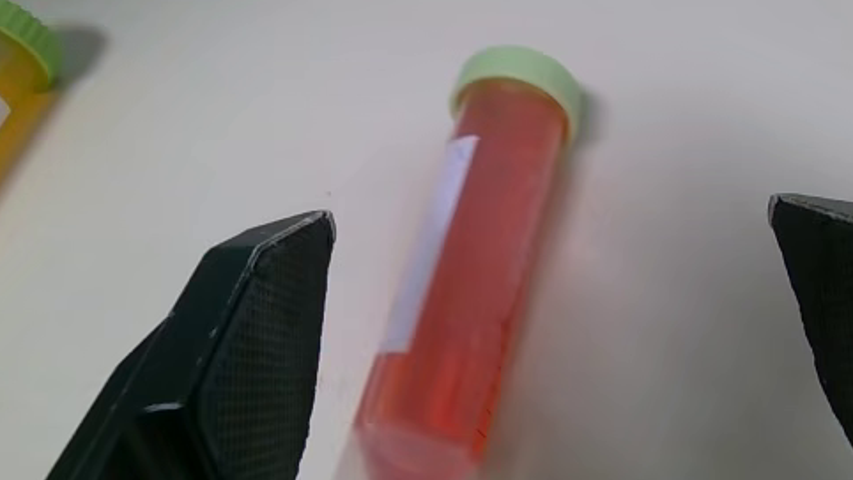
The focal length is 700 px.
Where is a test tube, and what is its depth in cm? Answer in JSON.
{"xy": [423, 415], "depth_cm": 14.0}
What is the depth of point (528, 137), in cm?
17.5
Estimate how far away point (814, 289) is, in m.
0.09
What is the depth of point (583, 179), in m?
0.19
